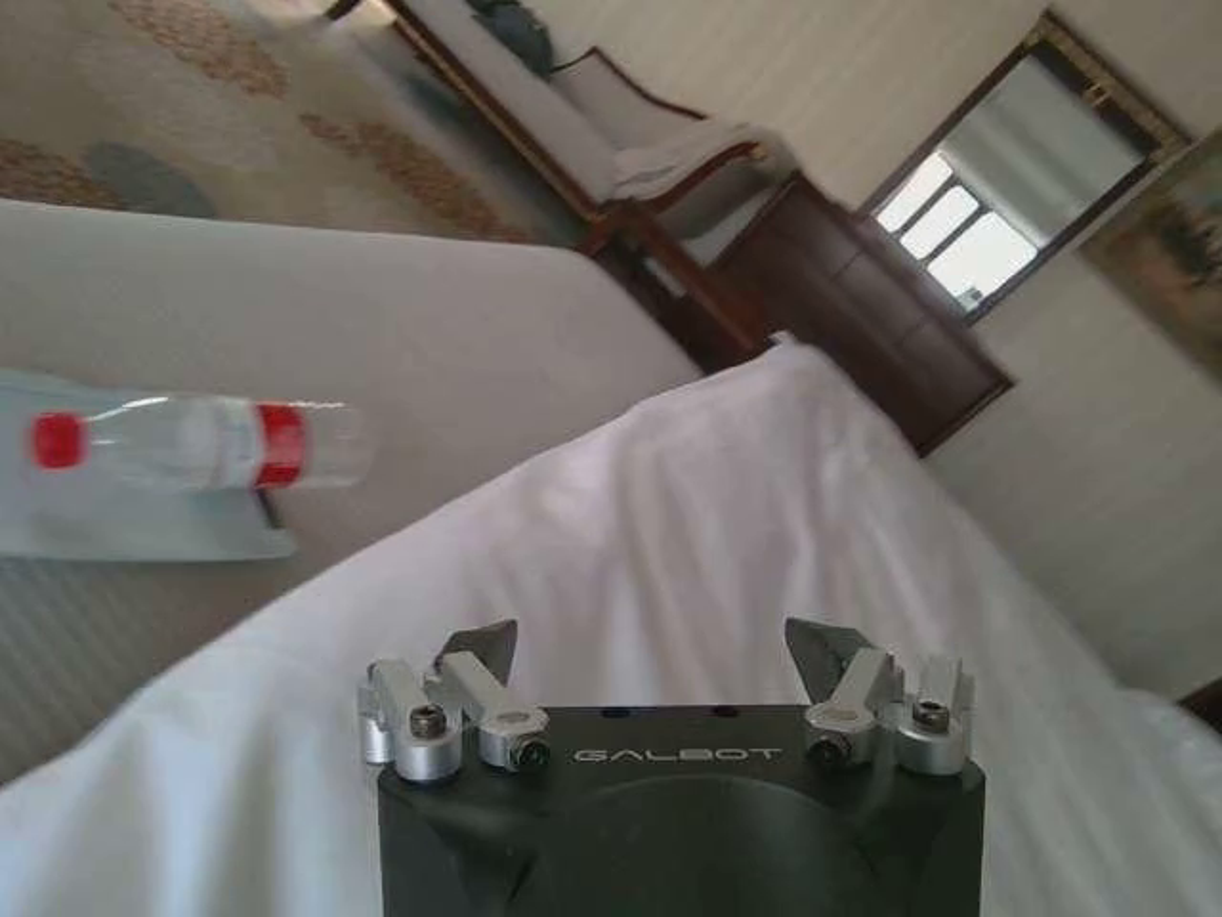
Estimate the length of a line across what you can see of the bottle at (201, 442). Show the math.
Actual span ≈ 6.0 cm
Opposite edges: (201, 396), (201, 490)
Span in pixels = 490 - 396 = 94 px
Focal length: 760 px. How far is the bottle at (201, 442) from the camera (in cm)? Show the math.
Distance = focal length * actual span / span in pixels = 760 * 6.0 / 94 = 48.5 cm
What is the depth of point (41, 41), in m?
1.594
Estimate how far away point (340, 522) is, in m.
0.578
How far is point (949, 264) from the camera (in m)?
3.172
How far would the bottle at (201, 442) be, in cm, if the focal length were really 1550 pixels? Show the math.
Distance = focal length * actual span / span in pixels = 1550 * 6.0 / 94 = 98.9 cm
